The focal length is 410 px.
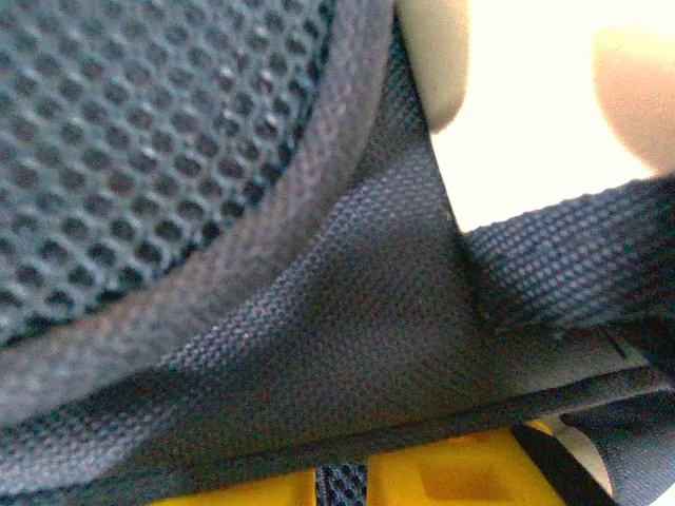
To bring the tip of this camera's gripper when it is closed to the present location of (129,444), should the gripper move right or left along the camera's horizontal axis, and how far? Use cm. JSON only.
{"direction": "left", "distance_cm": 3.2}

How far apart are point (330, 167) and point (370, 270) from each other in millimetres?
19

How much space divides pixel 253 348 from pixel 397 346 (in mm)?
25

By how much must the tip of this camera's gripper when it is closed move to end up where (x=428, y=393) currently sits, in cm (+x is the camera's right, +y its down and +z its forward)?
(1.4, -0.6, -2.7)

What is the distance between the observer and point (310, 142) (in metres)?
0.06

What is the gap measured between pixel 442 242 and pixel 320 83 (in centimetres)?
3.4

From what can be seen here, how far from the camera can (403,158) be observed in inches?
2.96

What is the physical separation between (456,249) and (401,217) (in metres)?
0.01

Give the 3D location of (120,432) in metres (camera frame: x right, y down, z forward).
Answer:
(-0.032, 0.027, 0.062)

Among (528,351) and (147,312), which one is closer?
(147,312)

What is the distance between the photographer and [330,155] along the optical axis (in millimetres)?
62

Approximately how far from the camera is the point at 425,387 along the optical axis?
69 mm

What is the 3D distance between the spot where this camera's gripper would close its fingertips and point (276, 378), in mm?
33

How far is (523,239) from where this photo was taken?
67 millimetres

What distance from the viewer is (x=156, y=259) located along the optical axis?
0.182 ft

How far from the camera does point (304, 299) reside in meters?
0.07

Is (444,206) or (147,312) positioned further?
(444,206)

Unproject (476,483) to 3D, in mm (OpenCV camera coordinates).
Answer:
(19, 32, 57)

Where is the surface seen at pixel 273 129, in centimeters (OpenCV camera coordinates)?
(-0.9, -1.8, 6.0)

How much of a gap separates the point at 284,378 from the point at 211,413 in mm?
12

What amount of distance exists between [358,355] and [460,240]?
0.03 metres

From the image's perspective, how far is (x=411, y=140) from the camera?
0.251 ft

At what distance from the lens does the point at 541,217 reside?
65 millimetres
